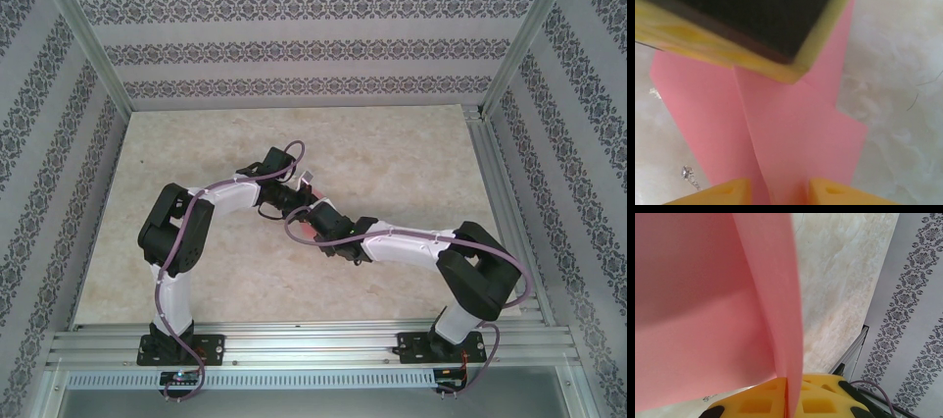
<question>Work out how far the gripper fingertips are from the paper at pixel (x=792, y=130).
[A] 29 millimeters [B] 18 millimeters [C] 11 millimeters [D] 46 millimeters</question>
<answer>[D]</answer>
